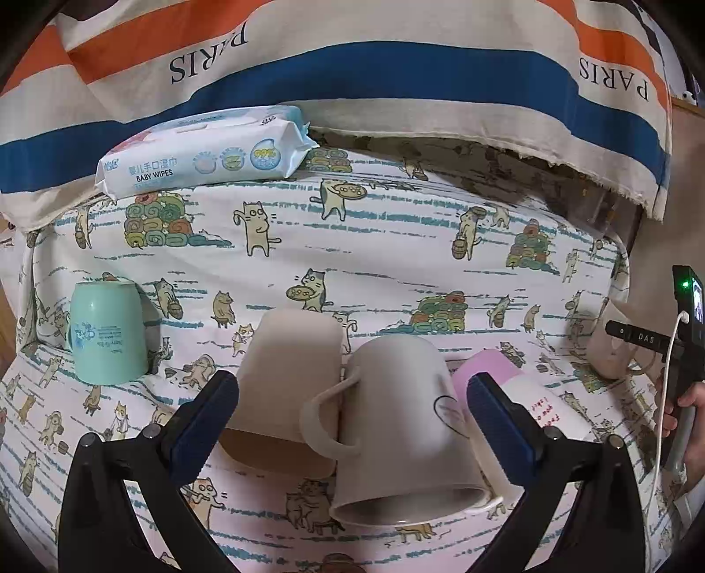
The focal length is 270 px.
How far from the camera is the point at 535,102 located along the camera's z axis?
15.6cm

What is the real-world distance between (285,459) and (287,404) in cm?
6.1

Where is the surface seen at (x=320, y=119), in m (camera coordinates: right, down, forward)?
(-0.033, -0.193, 0.252)

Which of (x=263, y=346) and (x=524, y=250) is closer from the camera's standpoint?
(x=263, y=346)

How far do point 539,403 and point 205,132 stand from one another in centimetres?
31.3

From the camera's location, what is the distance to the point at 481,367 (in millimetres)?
176

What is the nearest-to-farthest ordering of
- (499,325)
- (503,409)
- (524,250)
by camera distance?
(503,409), (524,250), (499,325)

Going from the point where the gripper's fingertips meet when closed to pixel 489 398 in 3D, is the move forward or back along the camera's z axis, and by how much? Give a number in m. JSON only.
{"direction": "back", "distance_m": 0.043}

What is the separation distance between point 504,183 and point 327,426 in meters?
0.405

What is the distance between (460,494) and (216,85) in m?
0.424

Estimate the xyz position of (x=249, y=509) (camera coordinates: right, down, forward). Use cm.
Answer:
(-6.5, 13.7, 12.3)

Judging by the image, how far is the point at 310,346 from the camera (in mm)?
166

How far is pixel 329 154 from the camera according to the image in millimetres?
284

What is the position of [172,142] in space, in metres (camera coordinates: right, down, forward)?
(-0.149, -0.127, 0.162)

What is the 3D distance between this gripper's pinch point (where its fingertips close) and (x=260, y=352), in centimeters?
6.2

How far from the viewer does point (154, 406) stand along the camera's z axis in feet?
0.520

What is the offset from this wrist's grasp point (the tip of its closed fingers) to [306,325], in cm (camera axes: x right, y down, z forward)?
(-3.0, -1.4, 5.4)

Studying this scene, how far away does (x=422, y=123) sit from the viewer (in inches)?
9.16

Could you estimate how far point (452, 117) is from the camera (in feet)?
0.716

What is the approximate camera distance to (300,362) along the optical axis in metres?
0.152

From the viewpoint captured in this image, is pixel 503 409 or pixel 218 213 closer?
pixel 503 409

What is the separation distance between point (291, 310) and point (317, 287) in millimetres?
66

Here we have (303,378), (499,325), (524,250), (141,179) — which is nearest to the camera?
(303,378)

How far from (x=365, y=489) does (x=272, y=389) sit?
0.233 feet

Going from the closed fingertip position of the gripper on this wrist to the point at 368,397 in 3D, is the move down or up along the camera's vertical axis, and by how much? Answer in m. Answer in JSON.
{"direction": "down", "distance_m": 0.020}

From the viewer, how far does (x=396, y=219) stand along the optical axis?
0.228 m

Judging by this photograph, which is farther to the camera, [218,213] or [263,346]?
[218,213]
